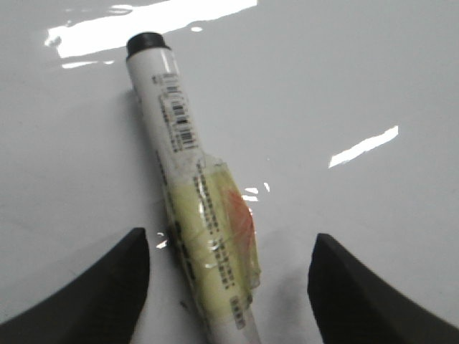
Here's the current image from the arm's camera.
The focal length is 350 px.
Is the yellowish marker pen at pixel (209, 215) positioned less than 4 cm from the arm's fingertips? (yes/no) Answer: yes
